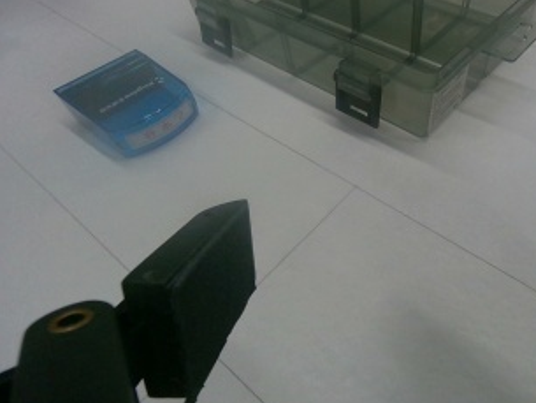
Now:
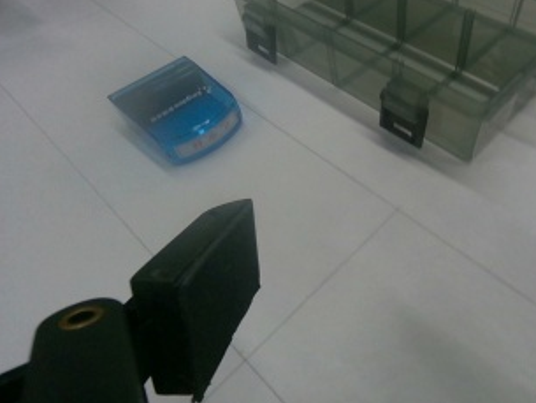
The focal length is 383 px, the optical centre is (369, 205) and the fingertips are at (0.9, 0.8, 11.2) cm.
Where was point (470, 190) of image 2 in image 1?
[427, 166]
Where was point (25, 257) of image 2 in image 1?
out of view
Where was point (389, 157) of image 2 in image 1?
[346, 138]
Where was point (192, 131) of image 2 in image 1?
[143, 119]
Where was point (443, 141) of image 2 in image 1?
[399, 119]
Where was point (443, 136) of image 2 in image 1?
[398, 114]
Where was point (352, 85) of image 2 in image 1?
[309, 73]
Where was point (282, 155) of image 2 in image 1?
[239, 142]
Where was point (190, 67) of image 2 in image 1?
[142, 60]
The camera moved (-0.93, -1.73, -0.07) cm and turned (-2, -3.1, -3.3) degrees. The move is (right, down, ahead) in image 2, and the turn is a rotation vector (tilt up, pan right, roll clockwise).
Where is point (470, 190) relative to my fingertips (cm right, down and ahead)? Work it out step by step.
Same point in image 1: (427, 166)
Lens distortion: small
With the camera's turn undone = (427, 166) rotated by (2, 3.1, 3.3) degrees = (451, 156)
Shift in y = 156 - 190 = -34 px
Pixels from centre = 156 - 205 = -49 px
Depth = (focal length * move down - pixels from centre * move ahead) / shift = (383 * (-1.73) - (-49) * (-0.07)) / (-34) = (-662.59 - 3.43) / (-34) = -666.02 / (-34) = 19.6 cm
Right of the camera = (x - centre x) * depth / focal length = (470 - 369) * 19.6 / 383 = 5.2 cm
Down from the camera = (y - centre y) * depth / focal length = (190 - 205) * 19.6 / 383 = -0.8 cm
From the fingertips = (right, down, depth) - fingertips = (5.2, -0.8, 19.6) - (0.9, 0.8, 11.2) = (4.3, -1.6, 8.4) cm
Is that point where the fingertips would close? no
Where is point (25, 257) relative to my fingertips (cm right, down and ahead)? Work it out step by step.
Same point in image 1: out of view, so can't triangulate
Depth by eye ~ 17.8 cm
Right of the camera ~ -16.2 cm
Down from the camera ~ 2.5 cm
From the fingertips = (right, down, depth) - fingertips = (-16.2, 2.5, 17.8) - (0.9, 0.8, 11.2) = (-17.1, 1.7, 6.6) cm
Is that point where the fingertips would close? no
